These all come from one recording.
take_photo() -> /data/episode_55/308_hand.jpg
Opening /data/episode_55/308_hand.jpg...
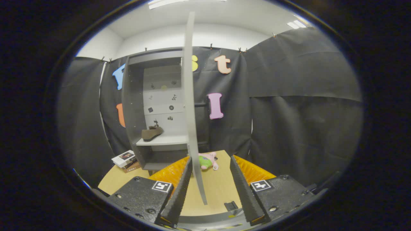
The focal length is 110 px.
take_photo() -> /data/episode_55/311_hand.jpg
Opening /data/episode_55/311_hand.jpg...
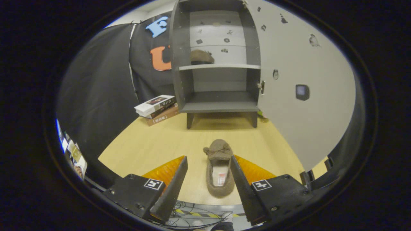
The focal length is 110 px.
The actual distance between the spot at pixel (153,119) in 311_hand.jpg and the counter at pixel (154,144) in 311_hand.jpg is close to 9 inches.
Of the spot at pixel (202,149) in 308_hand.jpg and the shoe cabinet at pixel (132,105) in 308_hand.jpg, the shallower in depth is the shoe cabinet at pixel (132,105) in 308_hand.jpg.
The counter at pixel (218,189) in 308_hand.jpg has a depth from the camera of 20 inches.
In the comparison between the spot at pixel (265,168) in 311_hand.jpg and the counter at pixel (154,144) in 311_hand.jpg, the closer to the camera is the spot at pixel (265,168) in 311_hand.jpg.
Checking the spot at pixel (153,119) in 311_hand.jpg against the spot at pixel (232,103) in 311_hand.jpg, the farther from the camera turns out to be the spot at pixel (153,119) in 311_hand.jpg.
